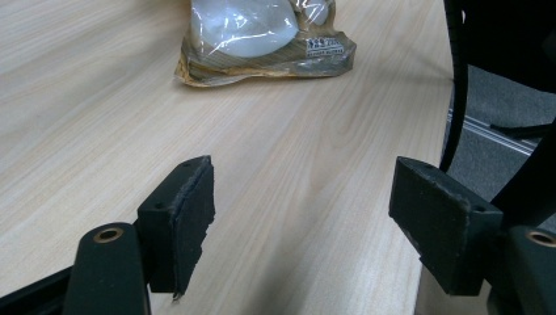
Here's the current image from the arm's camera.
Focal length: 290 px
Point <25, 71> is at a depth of 8 in.
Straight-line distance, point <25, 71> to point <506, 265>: 11 in.
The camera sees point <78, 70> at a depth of 8 in.
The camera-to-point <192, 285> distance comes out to 5 in.
